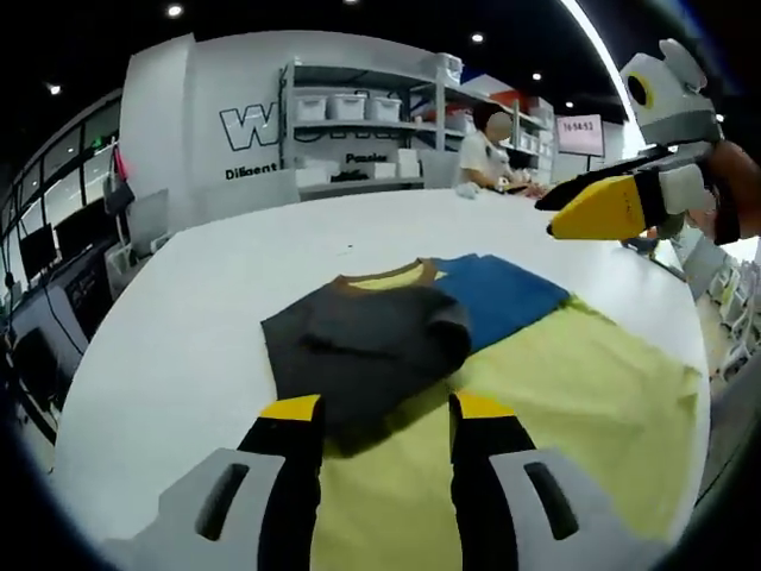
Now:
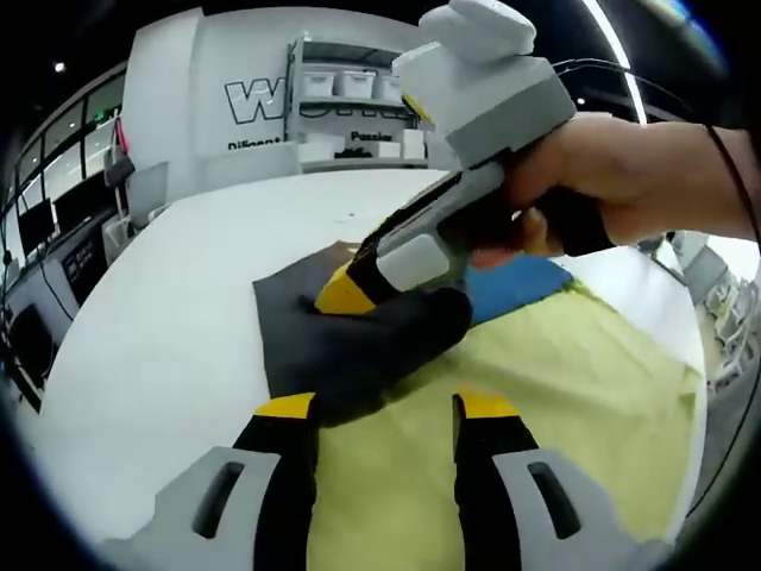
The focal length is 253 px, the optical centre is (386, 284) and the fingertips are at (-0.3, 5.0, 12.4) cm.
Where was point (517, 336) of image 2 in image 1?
[516, 358]
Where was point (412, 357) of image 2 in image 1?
[415, 379]
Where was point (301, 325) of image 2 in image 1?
[309, 355]
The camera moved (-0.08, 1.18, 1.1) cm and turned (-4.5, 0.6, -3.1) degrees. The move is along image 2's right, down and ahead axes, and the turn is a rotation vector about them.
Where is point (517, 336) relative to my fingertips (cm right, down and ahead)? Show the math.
In image 1: (516, 358)
Lens distortion: too large to triangulate
Depth by eye ≈ 17.7 cm
Right of the camera ≈ 10.4 cm
Down from the camera ≈ 4.0 cm
Offset = (right, down, depth) − fingertips = (10.4, 4.0, 17.7) − (-0.3, 5.0, 12.4) = (10.7, -1.0, 5.3) cm
Would closing now pinch that exact spot? no
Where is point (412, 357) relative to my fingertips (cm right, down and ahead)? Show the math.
In image 1: (415, 379)
Lens distortion: small
Corrected for the turn = (415, 379) rotated by (4.5, -0.6, 3.1) degrees = (407, 358)
Parallax in x = 407 − 412 = -5 px, too small to triangulate
Depth by eye ≈ 15.1 cm
Right of the camera ≈ 1.6 cm
Down from the camera ≈ 4.5 cm
Offset = (right, down, depth) − fingertips = (1.6, 4.5, 15.1) − (-0.3, 5.0, 12.4) = (1.9, -0.5, 2.7) cm
Would closing now pinch that exact spot? no
